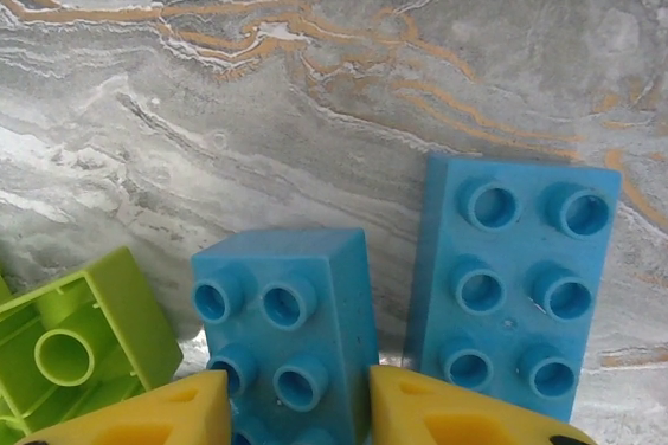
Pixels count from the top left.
Operator: How far would my fingertips travel in a straight line to get to the light blue lego at <291, 334>?
Robot: 1.6 cm
